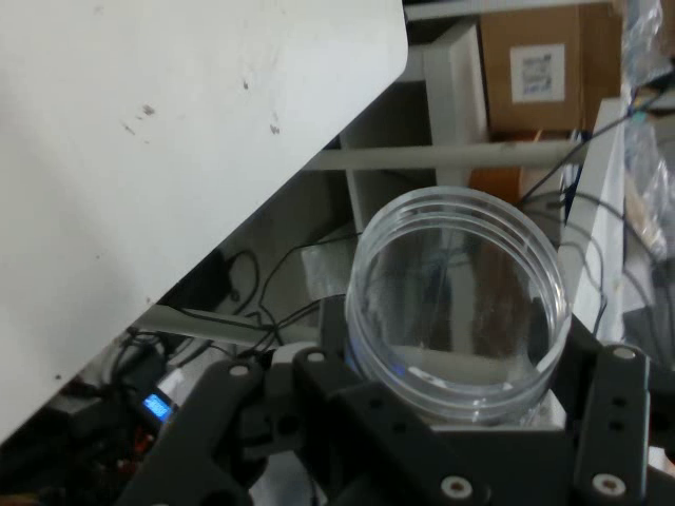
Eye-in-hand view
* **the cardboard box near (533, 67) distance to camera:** 1172 mm
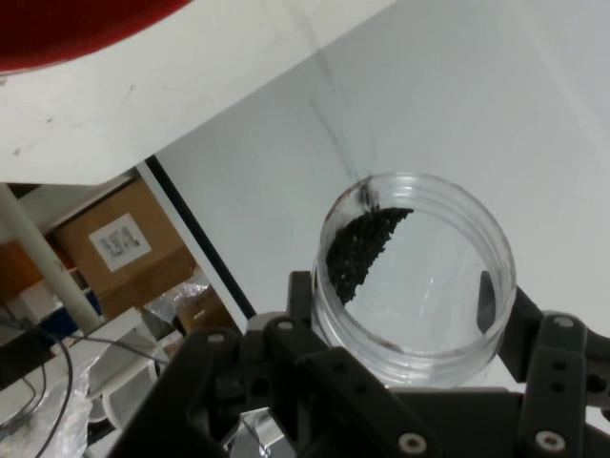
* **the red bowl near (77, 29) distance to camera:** 219 mm
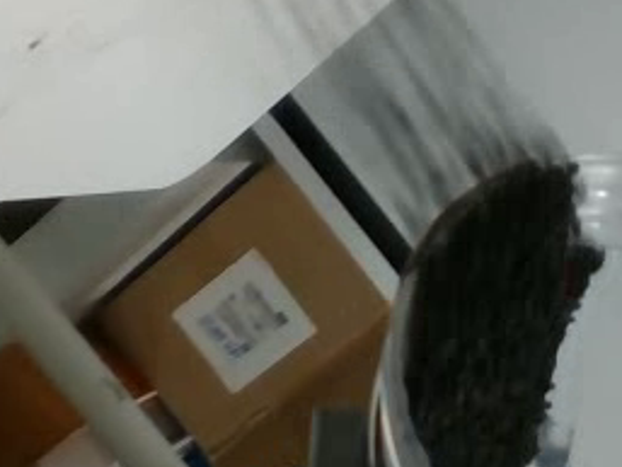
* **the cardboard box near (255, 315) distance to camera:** 1319 mm
